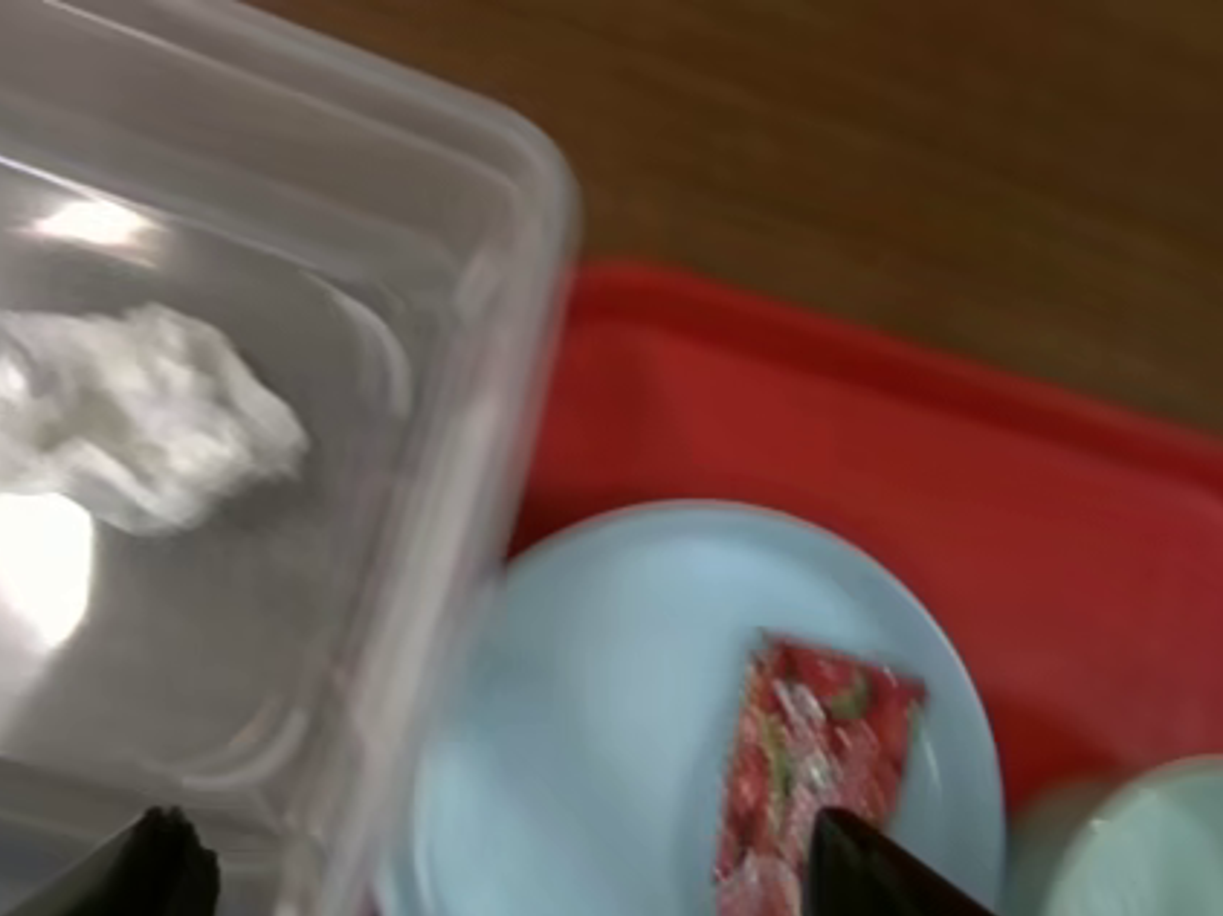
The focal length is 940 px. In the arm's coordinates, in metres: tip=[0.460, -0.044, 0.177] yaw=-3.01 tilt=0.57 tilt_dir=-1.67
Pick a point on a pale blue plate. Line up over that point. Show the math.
Pale blue plate: at (549, 871)
Where the gripper would land: (436, 744)
Error right in the image ≈ 0.041 m
Error up in the image ≈ -0.051 m
Image right, in the arm's axes = (cos(yaw), sin(yaw)) = (cos(-3.01), sin(-3.01)) = (-0.991, -0.131)
Image up, in the arm's axes = (-sin(yaw), cos(yaw)) = (0.131, -0.991)
Move = error right * image right + error up * image up = 0.041 * (-0.991, -0.131) + (-0.051) * (0.131, -0.991) = (-0.047, 0.045) m
Target = tip + move = (0.460, -0.044) + (-0.047, 0.045) = (0.413, 0.001) m
Length of the move = sqrt((-0.047)^2 + 0.045^2) = 0.065 m
Lined up before moving (within 0.02 m)? 0.065 >= 0.02, so no
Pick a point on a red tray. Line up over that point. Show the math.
Red tray: at (1108, 546)
Where the gripper would land: (436, 744)
Error right in the image ≈ 0.233 m
Error up in the image ≈ 0.049 m
Image right, in the arm's axes = (cos(yaw), sin(yaw)) = (cos(-3.01), sin(-3.01)) = (-0.991, -0.131)
Image up, in the arm's axes = (-sin(yaw), cos(yaw)) = (0.131, -0.991)
Move = error right * image right + error up * image up = 0.233 * (-0.991, -0.131) + 0.049 * (0.131, -0.991) = (-0.224, -0.079) m
Target = tip + move = (0.460, -0.044) + (-0.224, -0.079) = (0.236, -0.123) m
Length of the move = sqrt((-0.224)^2 + (-0.079)^2) = 0.238 m
Lined up before moving (within 0.02 m)? 0.238 >= 0.02, so no
